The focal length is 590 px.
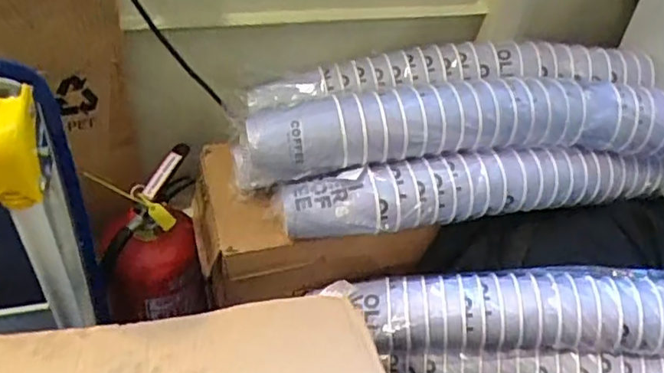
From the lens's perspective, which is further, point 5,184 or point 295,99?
point 295,99

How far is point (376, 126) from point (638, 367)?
1.385 ft

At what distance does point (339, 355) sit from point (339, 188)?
214 millimetres

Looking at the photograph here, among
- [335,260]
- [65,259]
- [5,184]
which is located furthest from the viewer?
[335,260]

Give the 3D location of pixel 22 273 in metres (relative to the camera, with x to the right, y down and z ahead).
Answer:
(-0.331, 0.093, 0.636)

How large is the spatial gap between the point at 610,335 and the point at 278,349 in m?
0.409

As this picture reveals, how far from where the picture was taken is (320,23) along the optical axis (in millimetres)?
755

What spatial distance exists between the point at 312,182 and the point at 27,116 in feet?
0.996

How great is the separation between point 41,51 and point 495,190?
551 mm

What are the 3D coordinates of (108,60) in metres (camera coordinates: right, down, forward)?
(-0.268, -0.151, 0.704)

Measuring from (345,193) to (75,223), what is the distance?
309 mm

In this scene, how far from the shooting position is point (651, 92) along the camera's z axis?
2.476 ft

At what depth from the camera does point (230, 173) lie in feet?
2.586

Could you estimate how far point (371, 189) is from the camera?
2.242 ft

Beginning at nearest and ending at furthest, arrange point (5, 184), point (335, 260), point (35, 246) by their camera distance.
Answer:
point (5, 184), point (35, 246), point (335, 260)

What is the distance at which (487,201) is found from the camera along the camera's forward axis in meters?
0.732

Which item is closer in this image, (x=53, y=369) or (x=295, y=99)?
(x=53, y=369)

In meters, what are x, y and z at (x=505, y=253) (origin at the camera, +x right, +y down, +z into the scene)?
(0.234, 0.090, 0.802)

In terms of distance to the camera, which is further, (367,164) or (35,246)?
(367,164)

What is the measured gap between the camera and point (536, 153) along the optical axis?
2.450 feet

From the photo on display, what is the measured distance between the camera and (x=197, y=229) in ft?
2.562

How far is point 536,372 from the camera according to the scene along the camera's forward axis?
0.737 meters

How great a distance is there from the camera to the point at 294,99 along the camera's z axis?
2.564 feet
